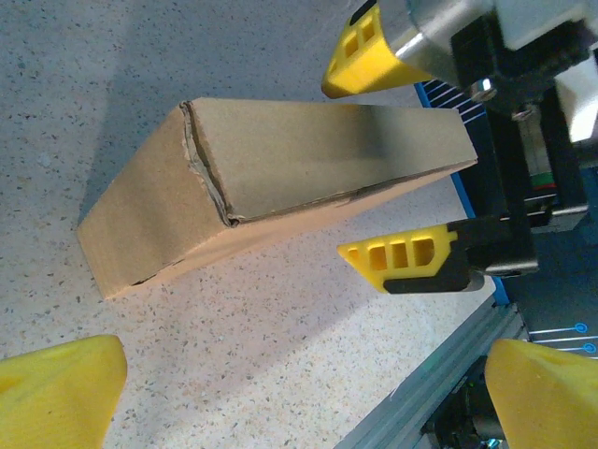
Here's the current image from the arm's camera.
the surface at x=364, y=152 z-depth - 19.4 cm
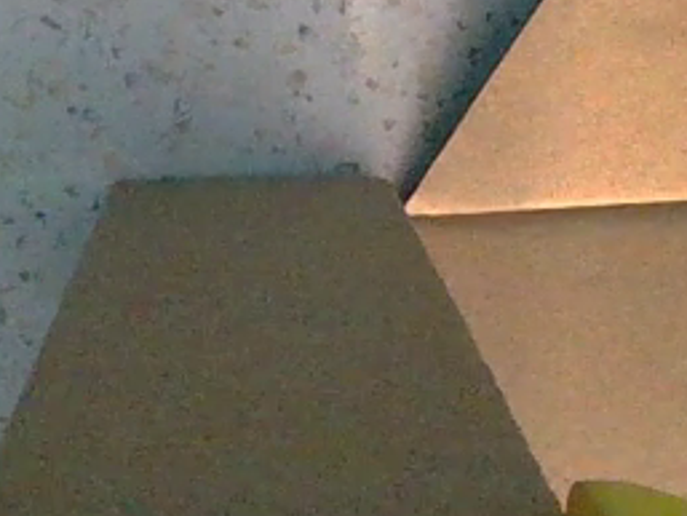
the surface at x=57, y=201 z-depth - 18.5 cm
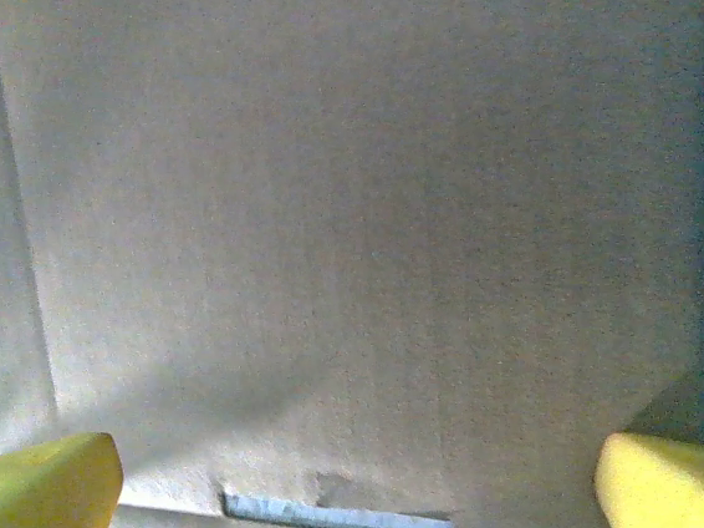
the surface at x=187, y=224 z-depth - 11.4 cm
